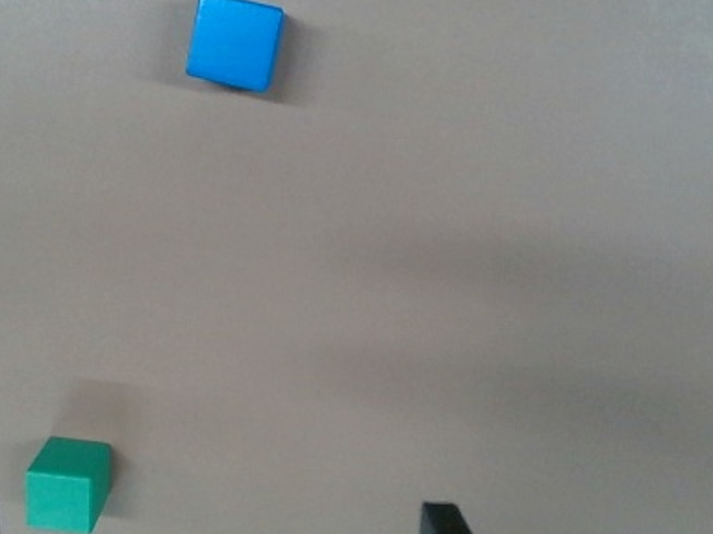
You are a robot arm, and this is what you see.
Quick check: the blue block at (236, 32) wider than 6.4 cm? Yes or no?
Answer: no
